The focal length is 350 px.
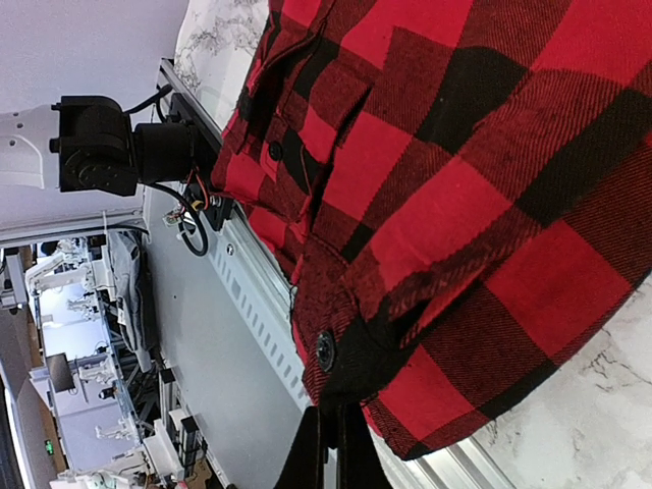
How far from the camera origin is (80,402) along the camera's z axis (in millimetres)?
2390

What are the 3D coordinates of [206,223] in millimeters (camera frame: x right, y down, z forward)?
(-115, -19, 351)

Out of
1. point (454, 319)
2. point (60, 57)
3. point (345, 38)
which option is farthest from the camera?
point (60, 57)

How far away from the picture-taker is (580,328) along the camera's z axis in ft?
0.308

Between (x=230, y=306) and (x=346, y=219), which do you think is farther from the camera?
(x=230, y=306)

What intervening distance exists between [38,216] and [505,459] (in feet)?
2.208

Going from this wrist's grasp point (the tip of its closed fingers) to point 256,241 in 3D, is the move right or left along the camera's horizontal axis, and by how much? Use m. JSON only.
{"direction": "left", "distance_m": 0.050}

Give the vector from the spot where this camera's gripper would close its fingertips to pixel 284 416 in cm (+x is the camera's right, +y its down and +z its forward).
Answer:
(-3.0, 10.2, 19.0)

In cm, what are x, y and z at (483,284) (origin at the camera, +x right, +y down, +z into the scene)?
(6.3, 1.6, 12.4)

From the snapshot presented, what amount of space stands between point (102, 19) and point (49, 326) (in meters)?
3.340

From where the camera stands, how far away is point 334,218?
162 millimetres

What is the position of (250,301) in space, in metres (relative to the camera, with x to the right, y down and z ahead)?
(-0.059, 0.051, 0.298)

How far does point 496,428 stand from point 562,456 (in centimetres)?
3.6

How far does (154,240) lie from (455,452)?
535 mm

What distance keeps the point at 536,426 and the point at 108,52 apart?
59.1 centimetres

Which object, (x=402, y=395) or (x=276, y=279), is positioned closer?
(x=402, y=395)

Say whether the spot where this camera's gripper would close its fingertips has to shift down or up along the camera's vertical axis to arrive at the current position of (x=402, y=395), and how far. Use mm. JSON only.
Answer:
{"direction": "down", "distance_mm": 19}

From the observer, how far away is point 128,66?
425 millimetres

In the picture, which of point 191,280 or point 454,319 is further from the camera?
point 191,280

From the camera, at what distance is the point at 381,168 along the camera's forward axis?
0.455ft

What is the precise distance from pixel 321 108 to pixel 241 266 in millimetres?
175

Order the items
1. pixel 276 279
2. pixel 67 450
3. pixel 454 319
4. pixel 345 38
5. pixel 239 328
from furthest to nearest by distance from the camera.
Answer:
1. pixel 67 450
2. pixel 239 328
3. pixel 276 279
4. pixel 345 38
5. pixel 454 319

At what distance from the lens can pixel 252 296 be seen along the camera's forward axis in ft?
0.961

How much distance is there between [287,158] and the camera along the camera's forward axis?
19.6 centimetres

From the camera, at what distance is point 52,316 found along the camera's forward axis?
2.599 m

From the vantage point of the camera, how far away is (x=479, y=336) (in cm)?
12.4

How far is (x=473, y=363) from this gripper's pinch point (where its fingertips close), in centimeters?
6.8
